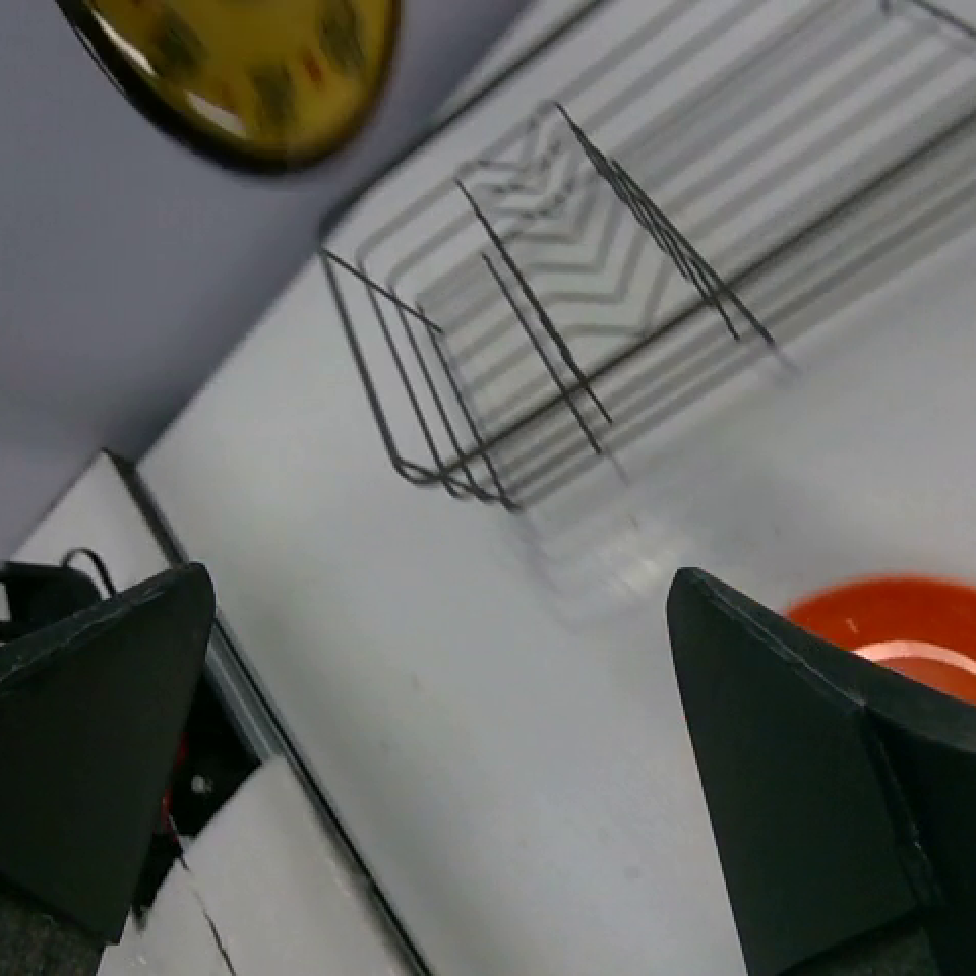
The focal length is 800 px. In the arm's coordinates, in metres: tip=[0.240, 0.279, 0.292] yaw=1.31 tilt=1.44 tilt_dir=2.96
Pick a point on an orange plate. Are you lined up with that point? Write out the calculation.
Orange plate: at (958, 639)
Spot straight below the gripper: (775, 802)
Gap right in the image ≈ 0.087 m
Gap up in the image ≈ 0.056 m
Image right, in the arm's axes = (cos(yaw), sin(yaw)) = (cos(1.31), sin(1.31)) = (0.258, 0.966)
Image up, in the arm's axes = (-sin(yaw), cos(yaw)) = (-0.966, 0.258)
Move = gap right * image right + gap up * image up = 0.087 * (0.258, 0.966) + 0.056 * (-0.966, 0.258) = (-0.032, 0.098) m
Goal = tip + move = (0.240, 0.279) + (-0.032, 0.098) = (0.208, 0.377) m
Distance to move = sqrt((-0.032)^2 + 0.098^2) = 0.103 m
Lined up (within 0.02 m)? 0.103 >= 0.02, so no
